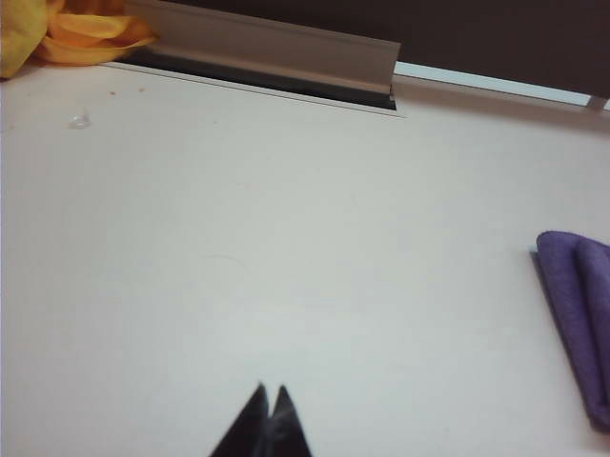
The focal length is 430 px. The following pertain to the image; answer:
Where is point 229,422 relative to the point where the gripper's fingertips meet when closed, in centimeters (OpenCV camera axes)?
(-3.0, 5.2, 10.8)

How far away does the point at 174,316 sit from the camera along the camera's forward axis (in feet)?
0.805

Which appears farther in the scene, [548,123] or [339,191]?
[548,123]

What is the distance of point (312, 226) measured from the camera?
1.080 feet

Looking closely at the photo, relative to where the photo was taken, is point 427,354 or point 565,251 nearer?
point 427,354

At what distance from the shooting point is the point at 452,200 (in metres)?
0.388

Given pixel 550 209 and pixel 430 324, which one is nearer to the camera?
pixel 430 324

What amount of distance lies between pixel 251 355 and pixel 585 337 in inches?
7.92

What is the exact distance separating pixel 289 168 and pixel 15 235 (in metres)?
0.211

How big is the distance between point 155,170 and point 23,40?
23.6cm

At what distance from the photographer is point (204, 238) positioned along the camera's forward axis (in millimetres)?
300

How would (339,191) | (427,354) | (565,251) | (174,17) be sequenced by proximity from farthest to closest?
(174,17)
(339,191)
(565,251)
(427,354)

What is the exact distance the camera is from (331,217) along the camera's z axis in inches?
13.45

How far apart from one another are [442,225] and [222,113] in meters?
0.256

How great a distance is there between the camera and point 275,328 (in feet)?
0.815

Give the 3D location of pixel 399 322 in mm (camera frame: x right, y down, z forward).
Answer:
(53, 57, 266)

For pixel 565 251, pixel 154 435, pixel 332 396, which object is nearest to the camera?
pixel 154 435

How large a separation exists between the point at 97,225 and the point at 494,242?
0.969 feet

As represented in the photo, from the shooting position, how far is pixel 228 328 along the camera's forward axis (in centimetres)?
24.3

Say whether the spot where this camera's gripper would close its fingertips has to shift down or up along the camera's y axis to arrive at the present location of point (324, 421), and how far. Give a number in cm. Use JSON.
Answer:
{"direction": "down", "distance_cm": 5.5}

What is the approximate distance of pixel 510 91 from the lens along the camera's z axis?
25.74 inches

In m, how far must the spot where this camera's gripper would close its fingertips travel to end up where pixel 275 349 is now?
0.145

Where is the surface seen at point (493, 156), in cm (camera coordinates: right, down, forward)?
(19.5, -7.9, 47.1)

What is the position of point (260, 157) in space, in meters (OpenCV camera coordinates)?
(-0.048, -0.067, 0.399)

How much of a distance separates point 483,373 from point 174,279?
0.622ft

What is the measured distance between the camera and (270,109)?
48.3 cm

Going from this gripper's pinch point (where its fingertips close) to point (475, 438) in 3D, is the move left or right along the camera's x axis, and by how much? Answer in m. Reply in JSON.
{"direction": "right", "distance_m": 0.089}
